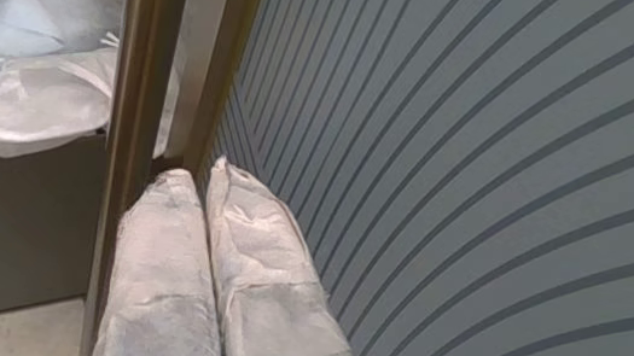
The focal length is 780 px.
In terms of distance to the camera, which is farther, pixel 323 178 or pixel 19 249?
pixel 19 249

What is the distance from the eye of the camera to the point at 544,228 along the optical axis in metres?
0.250

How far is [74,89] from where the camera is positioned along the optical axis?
0.493m

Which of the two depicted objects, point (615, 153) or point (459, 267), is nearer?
point (615, 153)

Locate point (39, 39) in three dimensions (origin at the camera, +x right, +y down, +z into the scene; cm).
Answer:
(-21.2, -10.8, 57.5)

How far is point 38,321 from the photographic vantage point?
2.496 feet

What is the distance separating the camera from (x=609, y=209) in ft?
0.752

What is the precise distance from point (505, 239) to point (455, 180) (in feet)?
0.093

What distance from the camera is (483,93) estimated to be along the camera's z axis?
0.265 m

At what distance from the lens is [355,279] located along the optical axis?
1.138ft

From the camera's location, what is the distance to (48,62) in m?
0.502

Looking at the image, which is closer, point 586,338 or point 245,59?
point 586,338

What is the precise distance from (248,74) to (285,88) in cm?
5.3

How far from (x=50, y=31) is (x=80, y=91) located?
0.117 m

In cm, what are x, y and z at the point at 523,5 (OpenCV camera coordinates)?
(5.7, -4.9, 24.6)

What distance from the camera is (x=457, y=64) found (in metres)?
0.274

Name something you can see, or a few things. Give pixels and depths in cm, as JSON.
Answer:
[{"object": "metal post", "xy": [146, 29], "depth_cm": 31.2}]

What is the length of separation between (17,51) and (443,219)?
0.403 metres
